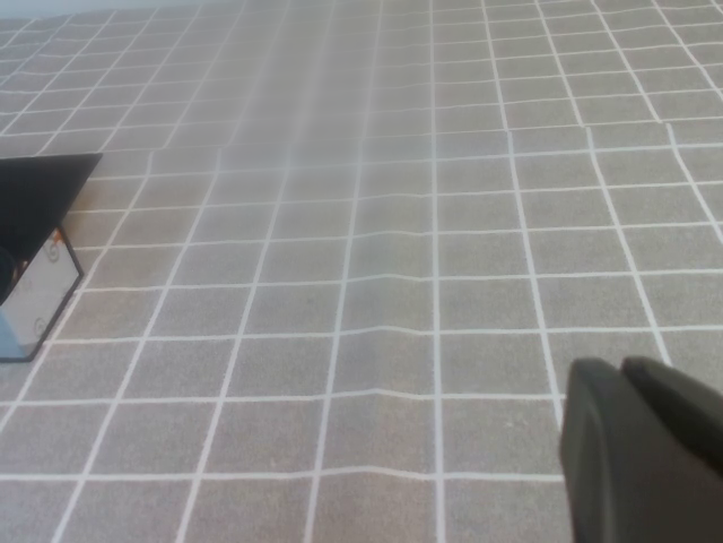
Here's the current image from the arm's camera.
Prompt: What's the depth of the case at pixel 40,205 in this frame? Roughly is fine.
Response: Around 37 cm.

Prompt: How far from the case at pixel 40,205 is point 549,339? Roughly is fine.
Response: My estimate is 27 cm.

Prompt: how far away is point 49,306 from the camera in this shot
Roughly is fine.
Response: It's roughly 35 cm from the lens.

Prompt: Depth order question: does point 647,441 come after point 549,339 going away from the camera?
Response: no

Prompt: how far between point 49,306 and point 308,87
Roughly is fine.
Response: approx 28 cm

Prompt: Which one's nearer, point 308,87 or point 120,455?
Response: Point 120,455 sits closer.

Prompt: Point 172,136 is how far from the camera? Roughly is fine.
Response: Depth: 50 cm.

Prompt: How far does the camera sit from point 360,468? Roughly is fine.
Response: 27 cm or so.

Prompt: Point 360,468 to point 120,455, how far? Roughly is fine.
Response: 10 cm

